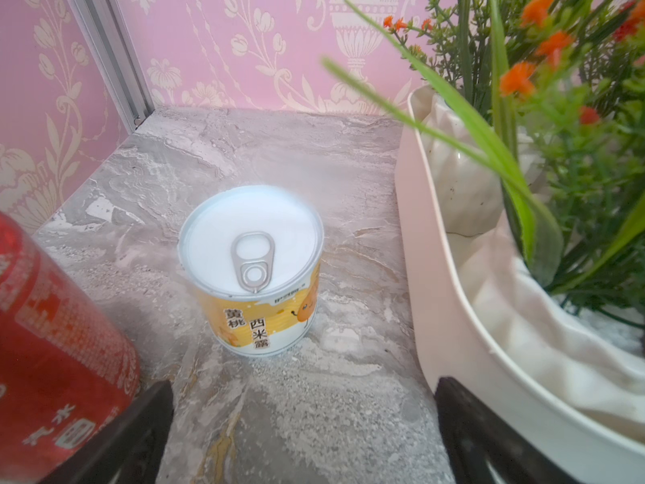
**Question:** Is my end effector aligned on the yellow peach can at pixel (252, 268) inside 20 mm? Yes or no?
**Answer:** No.

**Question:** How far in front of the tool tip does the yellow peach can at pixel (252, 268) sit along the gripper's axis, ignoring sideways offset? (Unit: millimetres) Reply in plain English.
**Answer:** Something like 47 mm.

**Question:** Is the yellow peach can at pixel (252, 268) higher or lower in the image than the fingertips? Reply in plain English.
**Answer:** In the image, the yellow peach can at pixel (252, 268) appears higher than the fingertips.

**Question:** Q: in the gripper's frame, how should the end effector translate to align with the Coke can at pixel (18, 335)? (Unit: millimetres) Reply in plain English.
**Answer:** Move the gripper 86 mm to the left and 27 mm up.

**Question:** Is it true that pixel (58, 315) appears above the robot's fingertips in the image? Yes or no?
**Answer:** Yes.

